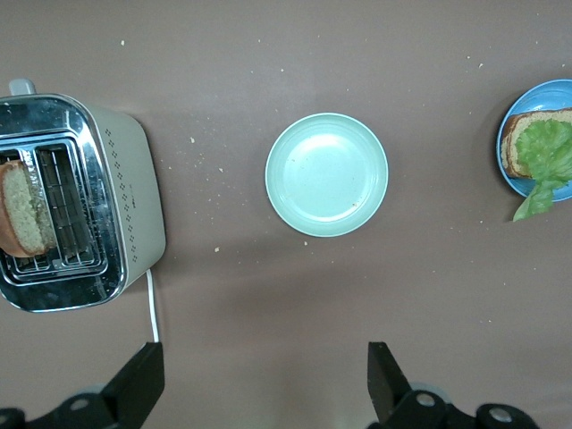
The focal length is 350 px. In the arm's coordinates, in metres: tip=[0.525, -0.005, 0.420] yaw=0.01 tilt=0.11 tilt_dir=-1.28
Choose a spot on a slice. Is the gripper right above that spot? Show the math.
Slice: pixel (27, 231)
Spot straight below the gripper: (274, 208)
Gap right in the image: about -0.262 m
Gap up in the image: about 0.014 m, ignoring height (the point only appears below the landing spot because of the viewpoint)
Image right, in the arm's axes = (cos(yaw), sin(yaw)) = (cos(0.01), sin(0.01)) = (1.000, 0.010)
Image up, in the arm's axes = (-sin(yaw), cos(yaw)) = (-0.010, 1.000)
Move = gap right * image right + gap up * image up = -0.262 * (1.000, 0.010) + 0.014 * (-0.010, 1.000) = (-0.262, 0.011) m
Goal = tip + move = (0.525, -0.005) + (-0.262, 0.011) = (0.263, 0.006) m
Length of the move = sqrt((-0.262)^2 + 0.011^2) = 0.262 m
Lined up (within 0.02 m)? 0.262 >= 0.02, so no
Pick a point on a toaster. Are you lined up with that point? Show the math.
Toaster: pixel (84, 152)
Spot straight below the gripper: (274, 208)
Gap right in the image: about -0.206 m
Gap up in the image: about 0.095 m
Image right, in the arm's axes = (cos(yaw), sin(yaw)) = (cos(0.01), sin(0.01)) = (1.000, 0.010)
Image up, in the arm's axes = (-sin(yaw), cos(yaw)) = (-0.010, 1.000)
Move = gap right * image right + gap up * image up = -0.206 * (1.000, 0.010) + 0.095 * (-0.010, 1.000) = (-0.207, 0.093) m
Goal = tip + move = (0.525, -0.005) + (-0.207, 0.093) = (0.318, 0.088) m
Length of the move = sqrt((-0.207)^2 + 0.093^2) = 0.227 m
Lined up (within 0.02 m)? 0.227 >= 0.02, so no
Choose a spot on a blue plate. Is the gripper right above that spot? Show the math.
Blue plate: pixel (326, 165)
Spot straight below the gripper: (274, 208)
Gap right in the image: about 0.087 m
Gap up in the image: about 0.066 m
Image right, in the arm's axes = (cos(yaw), sin(yaw)) = (cos(0.01), sin(0.01)) = (1.000, 0.010)
Image up, in the arm's axes = (-sin(yaw), cos(yaw)) = (-0.010, 1.000)
Move = gap right * image right + gap up * image up = 0.087 * (1.000, 0.010) + 0.066 * (-0.010, 1.000) = (0.086, 0.067) m
Goal = tip + move = (0.525, -0.005) + (0.086, 0.067) = (0.611, 0.062) m
Length of the move = sqrt(0.086^2 + 0.067^2) = 0.109 m
Lined up (within 0.02 m)? 0.109 >= 0.02, so no
